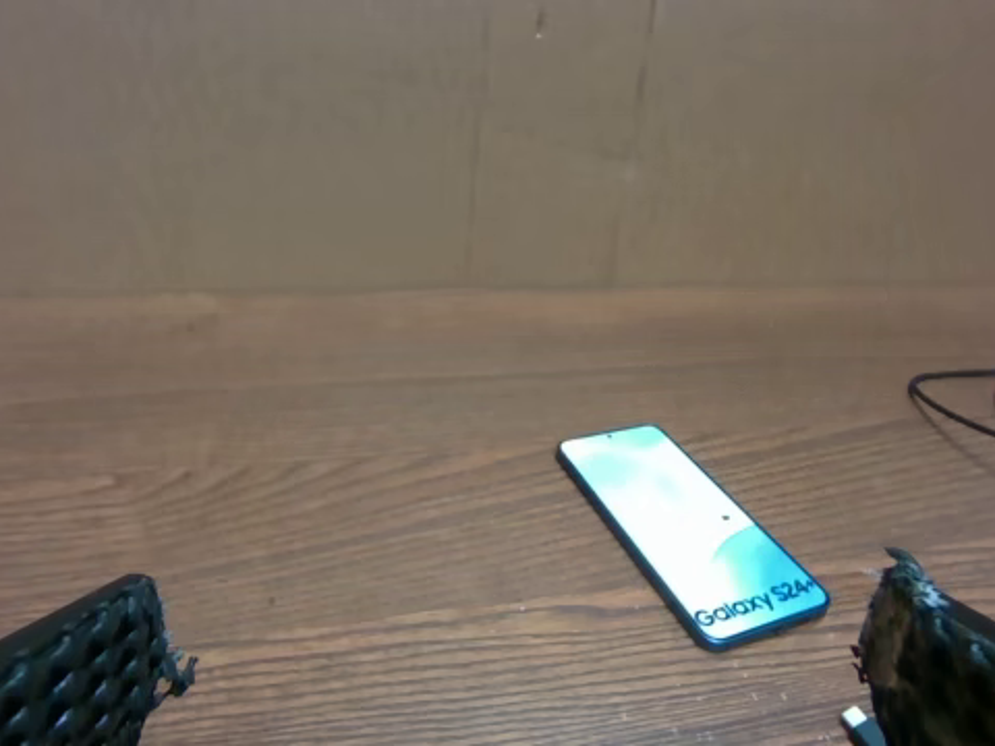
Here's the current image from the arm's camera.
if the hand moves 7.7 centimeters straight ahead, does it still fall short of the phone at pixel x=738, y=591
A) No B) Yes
B
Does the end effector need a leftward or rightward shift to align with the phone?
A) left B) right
B
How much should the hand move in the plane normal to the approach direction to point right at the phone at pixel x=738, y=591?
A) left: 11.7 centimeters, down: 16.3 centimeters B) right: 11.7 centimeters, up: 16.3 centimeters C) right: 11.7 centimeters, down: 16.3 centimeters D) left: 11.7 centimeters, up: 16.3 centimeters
C
